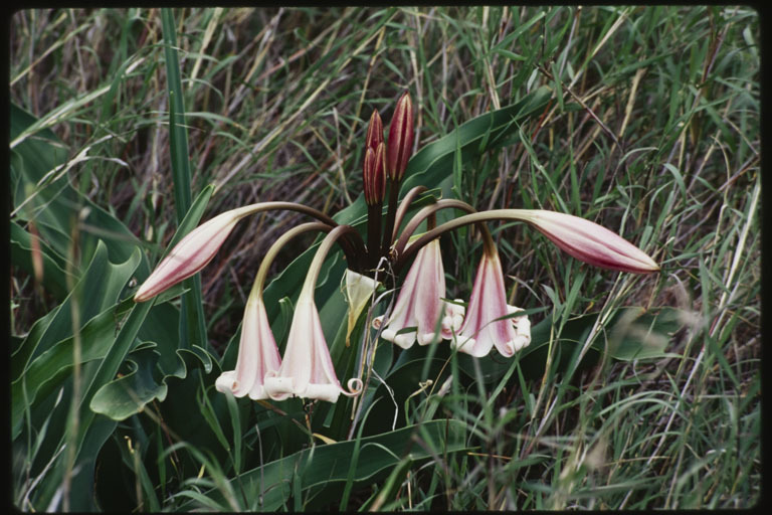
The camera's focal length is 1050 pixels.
Less than 500 mm between the lens and the crinum lily plant?
A) No
B) Yes
=> A
So how far away from us is the drooping flower at <310, 344> in this picture?
A) 1237 mm
B) 648 mm
=> B
I need the depth offset of the spot at <533, 280> relative to the curved flower tube at <561, 235>, please.
A) 344 mm
B) 112 mm
C) 237 mm
D) 163 mm
=> C
Check whether the distance from the camera to the spot at <707, 192> is below 1800 mm.
A) Yes
B) No
=> A
What's the camera's distance to the spot at <648, 337>?
A) 363 mm
B) 1570 mm
C) 755 mm
=> C
